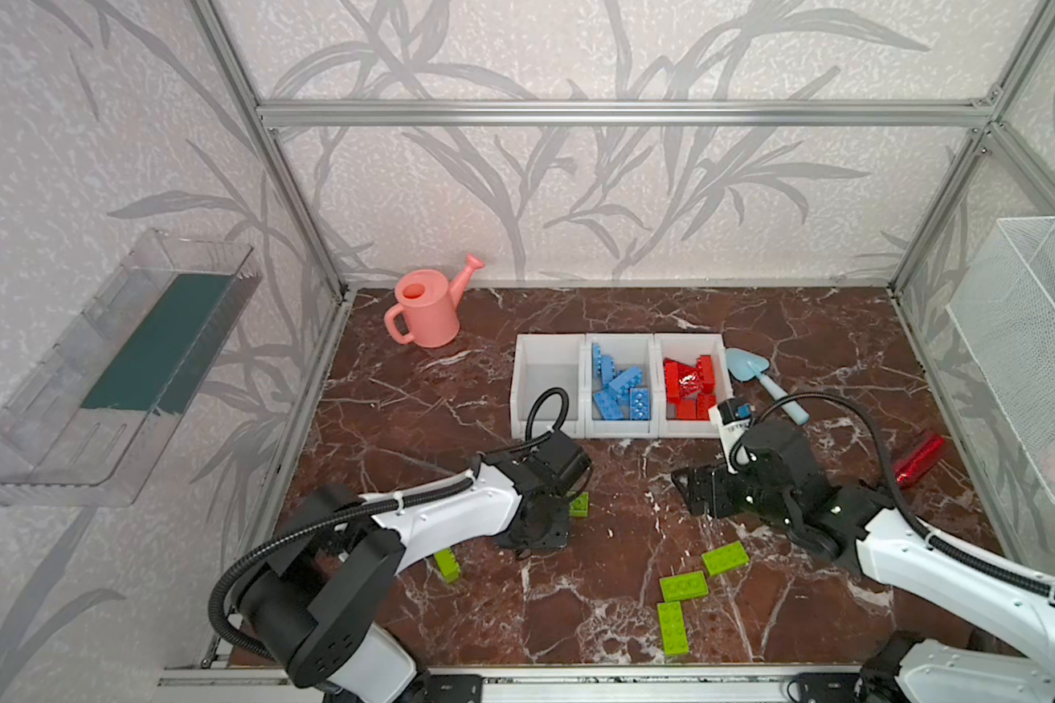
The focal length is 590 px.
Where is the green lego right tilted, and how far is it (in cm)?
(724, 558), 86.8 cm
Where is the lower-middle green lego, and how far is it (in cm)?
(681, 586), 83.9 cm
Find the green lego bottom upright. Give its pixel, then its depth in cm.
(676, 635), 79.3 cm
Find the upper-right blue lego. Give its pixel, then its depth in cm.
(637, 402), 99.9 cm
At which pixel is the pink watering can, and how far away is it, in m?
(426, 313), 1.067 m
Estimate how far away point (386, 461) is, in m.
0.98
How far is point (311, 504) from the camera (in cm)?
47.6
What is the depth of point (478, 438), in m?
1.01
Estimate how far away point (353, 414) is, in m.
1.04
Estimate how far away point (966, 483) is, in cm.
95.5
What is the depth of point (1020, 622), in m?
0.46
